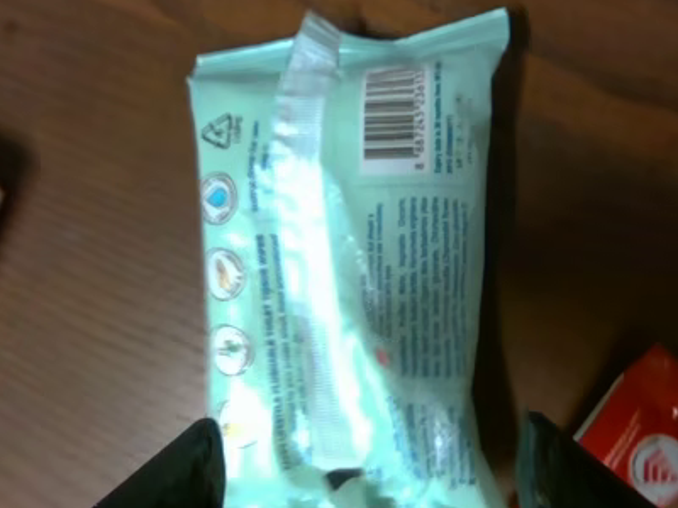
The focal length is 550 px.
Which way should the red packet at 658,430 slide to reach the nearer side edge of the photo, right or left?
Right
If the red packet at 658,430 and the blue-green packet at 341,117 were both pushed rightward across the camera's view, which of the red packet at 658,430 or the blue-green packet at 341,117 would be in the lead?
The red packet
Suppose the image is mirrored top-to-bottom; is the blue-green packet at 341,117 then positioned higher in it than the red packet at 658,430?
No
